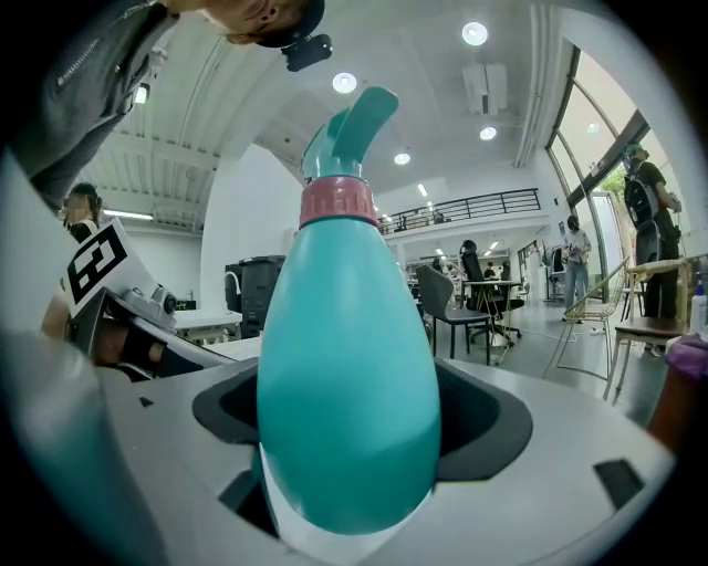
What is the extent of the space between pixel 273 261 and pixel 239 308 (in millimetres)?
683

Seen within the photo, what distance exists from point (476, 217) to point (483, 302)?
4139 mm

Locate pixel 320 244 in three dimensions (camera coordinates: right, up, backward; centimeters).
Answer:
(-1.4, 1.4, -6.5)

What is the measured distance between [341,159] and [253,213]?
284.0 cm

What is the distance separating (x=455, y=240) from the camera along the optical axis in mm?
4693

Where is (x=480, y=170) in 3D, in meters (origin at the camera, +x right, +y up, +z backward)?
(3.769, 3.312, -3.769)

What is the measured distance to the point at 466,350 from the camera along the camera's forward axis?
130.4 centimetres

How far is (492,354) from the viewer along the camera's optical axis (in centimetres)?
114.0

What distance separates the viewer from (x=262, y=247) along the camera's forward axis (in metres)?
2.48

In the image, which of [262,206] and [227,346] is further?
[262,206]

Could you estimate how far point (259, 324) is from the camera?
149.4 cm

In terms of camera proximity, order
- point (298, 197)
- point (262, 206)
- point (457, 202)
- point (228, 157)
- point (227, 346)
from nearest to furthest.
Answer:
point (227, 346) < point (228, 157) < point (262, 206) < point (298, 197) < point (457, 202)

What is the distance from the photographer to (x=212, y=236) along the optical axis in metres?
1.59

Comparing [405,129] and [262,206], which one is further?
[405,129]

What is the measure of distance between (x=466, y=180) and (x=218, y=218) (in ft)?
20.20

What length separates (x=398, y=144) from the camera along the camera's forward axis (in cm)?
405.5

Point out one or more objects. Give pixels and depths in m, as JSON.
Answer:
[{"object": "teal spray bottle", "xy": [346, 332], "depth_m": 0.051}]

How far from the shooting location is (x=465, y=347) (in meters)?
1.38
